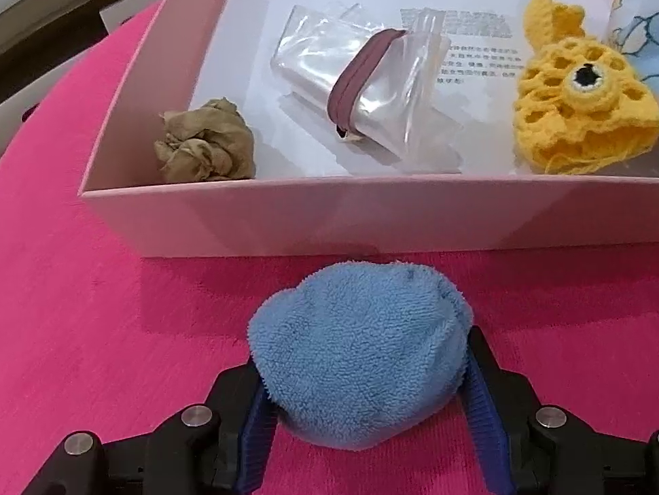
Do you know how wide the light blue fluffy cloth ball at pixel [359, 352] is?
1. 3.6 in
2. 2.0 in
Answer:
2.
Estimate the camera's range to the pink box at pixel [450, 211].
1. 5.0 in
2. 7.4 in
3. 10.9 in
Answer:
1.
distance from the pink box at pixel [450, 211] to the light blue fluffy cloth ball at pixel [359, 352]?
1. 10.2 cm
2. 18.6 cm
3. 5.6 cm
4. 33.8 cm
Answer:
3.
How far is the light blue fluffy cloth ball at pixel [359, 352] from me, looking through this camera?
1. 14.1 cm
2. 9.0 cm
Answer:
2.
